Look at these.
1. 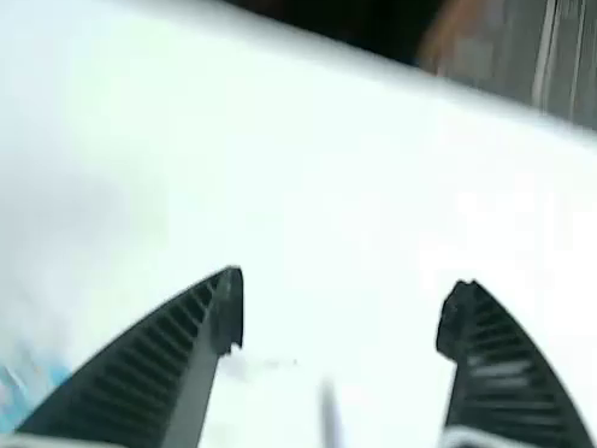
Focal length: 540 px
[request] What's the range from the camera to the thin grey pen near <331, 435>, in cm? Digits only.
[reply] 30.4
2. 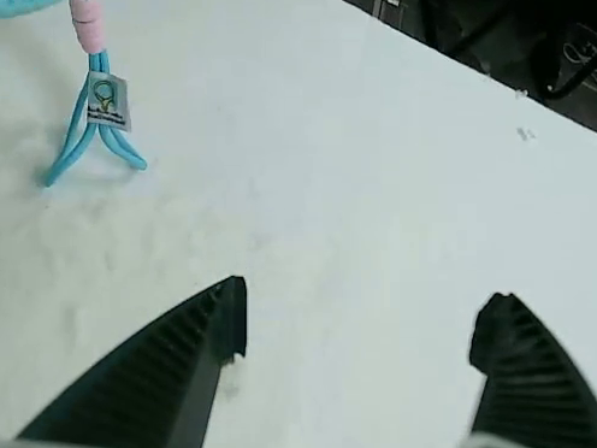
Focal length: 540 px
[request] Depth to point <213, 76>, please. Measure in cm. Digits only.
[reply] 41.4
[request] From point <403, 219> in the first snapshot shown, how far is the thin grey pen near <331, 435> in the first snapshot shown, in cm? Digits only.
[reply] 14.5
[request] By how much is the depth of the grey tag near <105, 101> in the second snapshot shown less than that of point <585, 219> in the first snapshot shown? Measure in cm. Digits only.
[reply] 8.5
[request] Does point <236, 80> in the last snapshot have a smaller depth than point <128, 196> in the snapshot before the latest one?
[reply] No
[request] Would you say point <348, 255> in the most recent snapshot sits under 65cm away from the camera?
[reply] Yes
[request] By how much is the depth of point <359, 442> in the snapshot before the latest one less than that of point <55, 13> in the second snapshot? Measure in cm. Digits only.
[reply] 7.3
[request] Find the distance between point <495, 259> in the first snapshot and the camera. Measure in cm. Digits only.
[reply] 36.5
